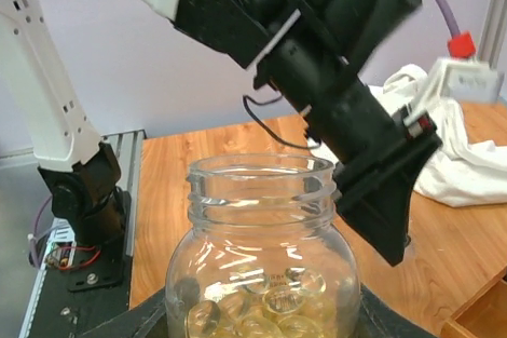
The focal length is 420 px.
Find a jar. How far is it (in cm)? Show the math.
Location: (262, 286)
Opposite edges: (169, 323), (355, 323)
Apparent size = 355 - 169 = 186 px
True size ≈ 4.4 cm
Distance from the camera = focal length × true size / apparent size = 420 × 4.4 / 186 = 9.9 cm
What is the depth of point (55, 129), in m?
0.455
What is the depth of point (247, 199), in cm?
8.9
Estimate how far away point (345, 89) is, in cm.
32.9
